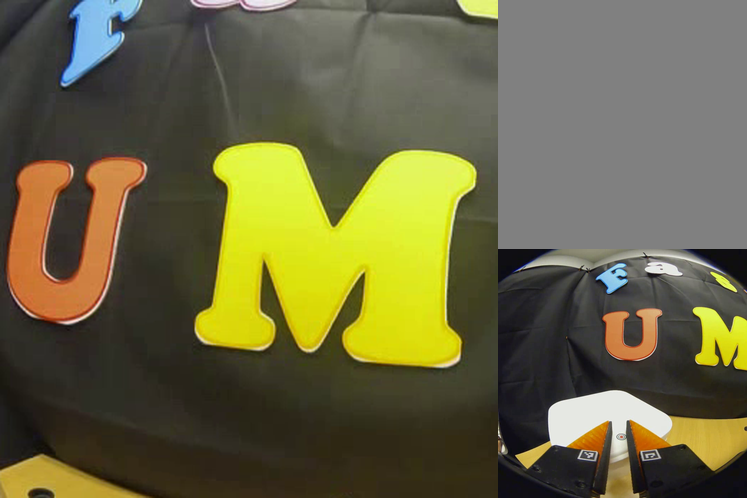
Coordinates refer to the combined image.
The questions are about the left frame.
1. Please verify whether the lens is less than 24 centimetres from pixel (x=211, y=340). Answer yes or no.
No.
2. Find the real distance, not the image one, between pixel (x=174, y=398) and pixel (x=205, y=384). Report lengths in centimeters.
Approximately 5.9 centimetres.
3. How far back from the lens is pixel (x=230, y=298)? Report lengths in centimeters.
Approximately 58.0 centimetres.
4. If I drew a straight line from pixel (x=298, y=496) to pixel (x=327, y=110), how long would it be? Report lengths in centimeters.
Approximately 58.8 centimetres.
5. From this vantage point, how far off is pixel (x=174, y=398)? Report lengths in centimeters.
Approximately 60.7 centimetres.
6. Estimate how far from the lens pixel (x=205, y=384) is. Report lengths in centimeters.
Approximately 58.7 centimetres.
